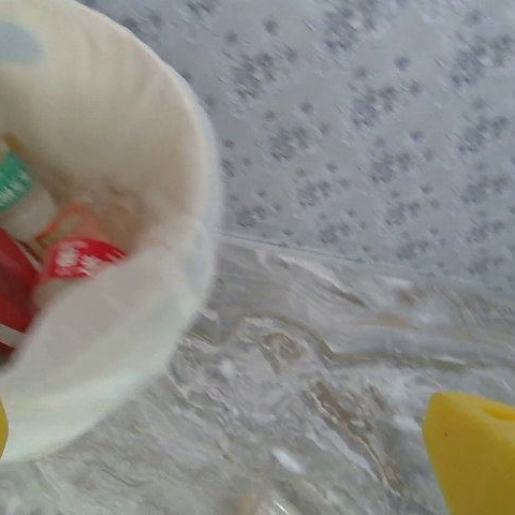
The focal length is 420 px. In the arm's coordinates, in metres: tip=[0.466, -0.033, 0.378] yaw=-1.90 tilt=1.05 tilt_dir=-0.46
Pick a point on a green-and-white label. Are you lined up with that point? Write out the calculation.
Green-and-white label: pixel (5, 182)
Where the gripper would land if lowered straight down: (128, 506)
Gap right in the image: about -0.109 m
Gap up in the image: about 0.167 m
Image right, in the arm's axes = (cos(yaw), sin(yaw)) = (cos(-1.90), sin(-1.90)) = (-0.323, -0.946)
Image up, in the arm's axes = (-sin(yaw), cos(yaw)) = (0.946, -0.323)
Move = gap right * image right + gap up * image up = -0.109 * (-0.323, -0.946) + 0.167 * (0.946, -0.323) = (0.193, 0.049) m
Goal = tip + move = (0.466, -0.033) + (0.193, 0.049) = (0.659, 0.016) m
Length of the move = sqrt(0.193^2 + 0.049^2) = 0.199 m
Lined up (within 0.02 m)? 0.199 >= 0.02, so no
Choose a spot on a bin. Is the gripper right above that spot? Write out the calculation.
Bin: pixel (91, 102)
Where the gripper would land if lowered straight down: (128, 506)
Gap right in the image: about -0.064 m
Gap up in the image: about 0.231 m
Image right, in the arm's axes = (cos(yaw), sin(yaw)) = (cos(-1.90), sin(-1.90)) = (-0.323, -0.946)
Image up, in the arm's axes = (-sin(yaw), cos(yaw)) = (0.946, -0.323)
Move = gap right * image right + gap up * image up = -0.064 * (-0.323, -0.946) + 0.231 * (0.946, -0.323) = (0.239, -0.014) m
Goal = tip + move = (0.466, -0.033) + (0.239, -0.014) = (0.705, -0.047) m
Length of the move = sqrt(0.239^2 + (-0.014)^2) = 0.239 m
Lined up (within 0.02 m)? 0.239 >= 0.02, so no
